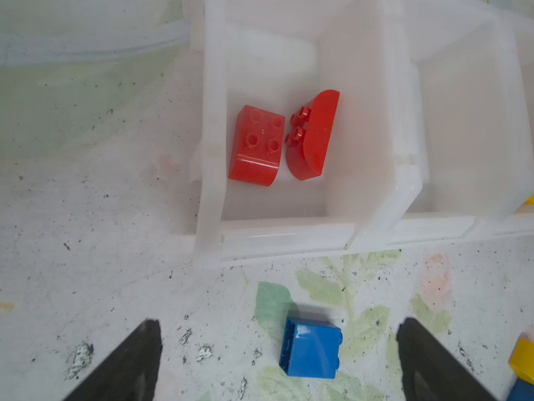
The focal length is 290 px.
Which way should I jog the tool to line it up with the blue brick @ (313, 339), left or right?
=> Right
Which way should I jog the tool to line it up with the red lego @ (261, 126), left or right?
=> Left
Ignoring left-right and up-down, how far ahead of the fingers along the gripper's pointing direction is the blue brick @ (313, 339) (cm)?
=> 7.0 cm
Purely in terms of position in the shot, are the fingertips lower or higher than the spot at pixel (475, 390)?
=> Higher
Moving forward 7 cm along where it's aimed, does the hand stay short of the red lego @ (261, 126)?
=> Yes
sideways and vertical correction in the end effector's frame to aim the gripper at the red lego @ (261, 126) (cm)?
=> Left: 1.5 cm, then up: 2.2 cm
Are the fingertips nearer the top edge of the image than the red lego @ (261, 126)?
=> No
